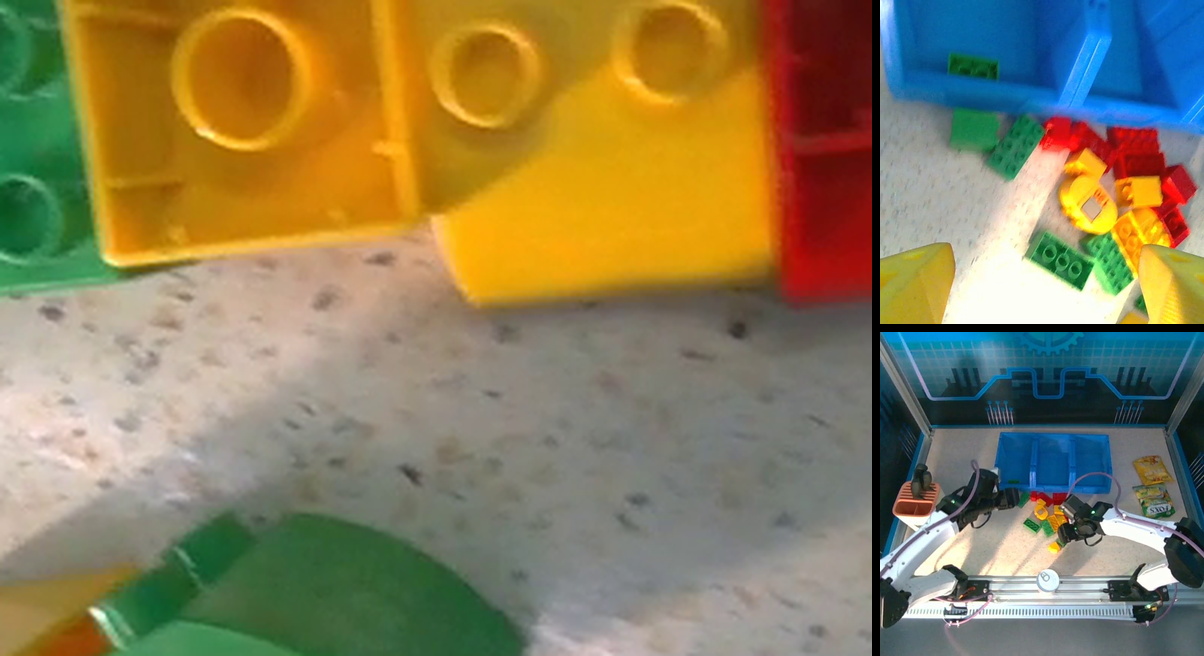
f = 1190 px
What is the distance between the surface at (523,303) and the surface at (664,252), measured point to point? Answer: 23 mm
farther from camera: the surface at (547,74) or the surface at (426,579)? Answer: the surface at (426,579)
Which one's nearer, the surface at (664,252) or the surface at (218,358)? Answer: the surface at (664,252)
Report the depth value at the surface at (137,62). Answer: 115 mm
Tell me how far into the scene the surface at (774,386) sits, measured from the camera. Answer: 126 mm
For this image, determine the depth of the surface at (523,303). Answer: 131 mm
